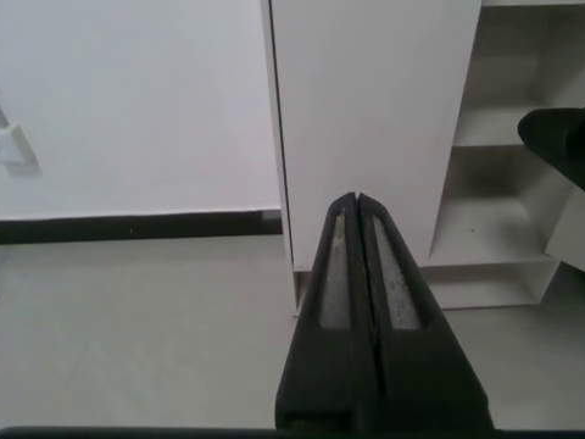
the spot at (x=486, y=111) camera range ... 54.7 cm.
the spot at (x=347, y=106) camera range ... 40.8 cm.
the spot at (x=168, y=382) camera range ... 56.7 cm.
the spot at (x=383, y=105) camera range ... 40.7 cm.
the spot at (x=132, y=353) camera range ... 60.4 cm.
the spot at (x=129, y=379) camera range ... 57.3 cm.
